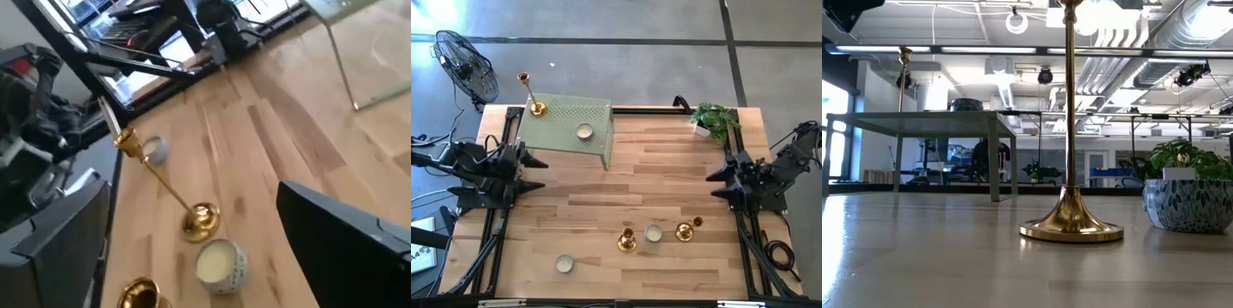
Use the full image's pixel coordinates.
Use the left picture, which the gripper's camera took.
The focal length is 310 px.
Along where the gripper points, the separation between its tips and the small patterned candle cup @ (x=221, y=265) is 19.1 cm.
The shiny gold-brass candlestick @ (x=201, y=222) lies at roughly 45.6 cm from the camera.
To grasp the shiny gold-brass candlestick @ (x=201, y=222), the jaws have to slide right.
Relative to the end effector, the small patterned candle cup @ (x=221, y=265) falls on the right.
